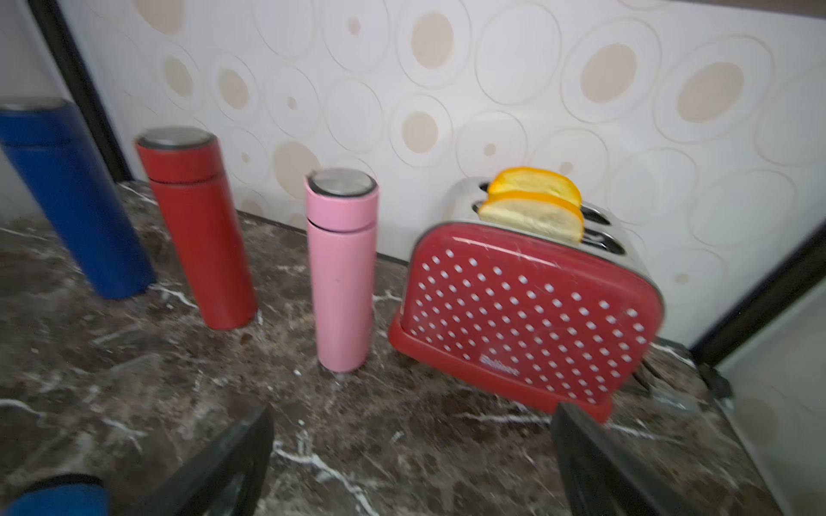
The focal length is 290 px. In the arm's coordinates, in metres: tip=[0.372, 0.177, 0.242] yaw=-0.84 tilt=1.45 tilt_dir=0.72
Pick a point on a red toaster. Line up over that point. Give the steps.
Red toaster: pixel (529, 314)
Where the gripper would land: below the image
Error right in the image ≈ 0.128 m
Error up in the image ≈ 0.158 m
Image right, in the arm's axes = (cos(yaw), sin(yaw)) = (cos(-0.84), sin(-0.84)) = (0.667, -0.745)
Image up, in the arm's axes = (-sin(yaw), cos(yaw)) = (0.745, 0.667)
Move = error right * image right + error up * image up = 0.128 * (0.667, -0.745) + 0.158 * (0.745, 0.667) = (0.203, 0.010) m
Goal = tip + move = (0.372, 0.177) + (0.203, 0.010) = (0.575, 0.187) m
Length of the move = sqrt(0.203^2 + 0.010^2) = 0.203 m
Lined up to begin with (within 0.02 m)? 0.203 >= 0.02, so no
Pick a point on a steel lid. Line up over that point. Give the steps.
Steel lid: pixel (331, 181)
Where the gripper would land: below the image
Error right in the image ≈ -0.071 m
Error up in the image ≈ 0.182 m
Image right, in the arm's axes = (cos(yaw), sin(yaw)) = (cos(-0.84), sin(-0.84)) = (0.667, -0.745)
Image up, in the arm's axes = (-sin(yaw), cos(yaw)) = (0.745, 0.667)
Move = error right * image right + error up * image up = -0.071 * (0.667, -0.745) + 0.182 * (0.745, 0.667) = (0.088, 0.174) m
Goal = tip + move = (0.372, 0.177) + (0.088, 0.174) = (0.460, 0.351) m
Length of the move = sqrt(0.088^2 + 0.174^2) = 0.195 m
Lined up to begin with (within 0.02 m)? 0.195 >= 0.02, so no
